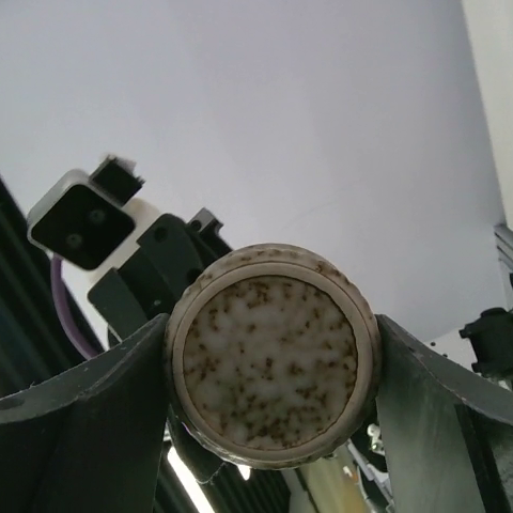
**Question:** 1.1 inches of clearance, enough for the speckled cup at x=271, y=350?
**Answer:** No

